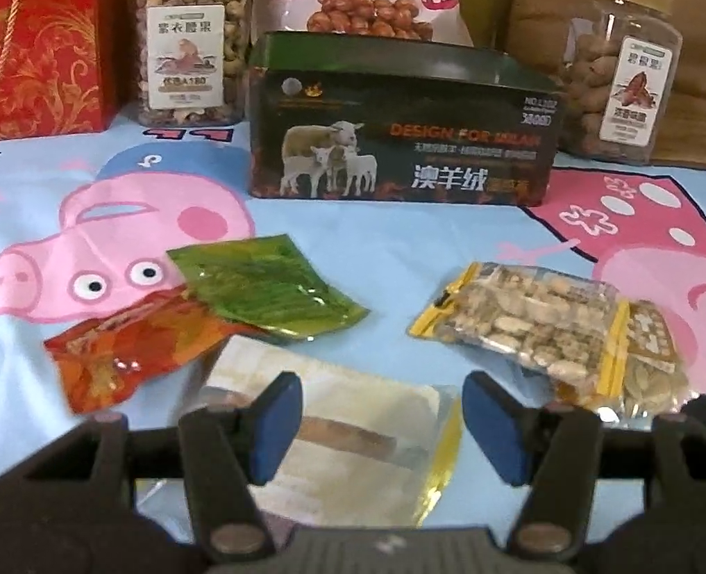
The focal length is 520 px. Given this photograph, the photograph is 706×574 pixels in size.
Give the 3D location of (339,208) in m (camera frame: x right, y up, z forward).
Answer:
(-0.008, 0.047, 0.310)

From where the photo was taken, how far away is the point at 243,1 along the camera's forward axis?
36.2 cm

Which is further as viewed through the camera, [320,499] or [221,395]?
[221,395]

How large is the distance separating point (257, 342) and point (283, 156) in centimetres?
14.4

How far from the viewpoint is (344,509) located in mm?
141

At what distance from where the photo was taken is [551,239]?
307mm

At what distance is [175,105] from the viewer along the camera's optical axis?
38.6cm

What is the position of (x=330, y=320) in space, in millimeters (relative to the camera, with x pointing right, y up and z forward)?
(-10, -15, 226)

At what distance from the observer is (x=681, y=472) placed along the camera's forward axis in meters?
0.067

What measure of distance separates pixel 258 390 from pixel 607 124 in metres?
0.379

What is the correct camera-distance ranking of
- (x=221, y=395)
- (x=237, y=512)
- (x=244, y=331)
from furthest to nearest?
(x=244, y=331)
(x=221, y=395)
(x=237, y=512)

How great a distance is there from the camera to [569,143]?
422mm

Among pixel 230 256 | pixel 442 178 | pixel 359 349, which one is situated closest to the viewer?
pixel 359 349

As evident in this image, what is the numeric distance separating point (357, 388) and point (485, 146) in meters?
0.196

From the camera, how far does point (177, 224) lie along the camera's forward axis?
28.2 centimetres

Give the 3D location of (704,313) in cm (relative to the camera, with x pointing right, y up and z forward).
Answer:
(21.3, -1.9, 26.2)

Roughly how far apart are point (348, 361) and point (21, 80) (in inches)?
14.13

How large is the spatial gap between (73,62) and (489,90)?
31.9 cm

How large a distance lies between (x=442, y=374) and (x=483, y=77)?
190 mm

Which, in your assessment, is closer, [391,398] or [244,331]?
[391,398]

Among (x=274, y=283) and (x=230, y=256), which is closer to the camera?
(x=274, y=283)

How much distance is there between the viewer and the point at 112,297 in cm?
23.3

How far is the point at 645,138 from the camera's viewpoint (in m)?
0.403
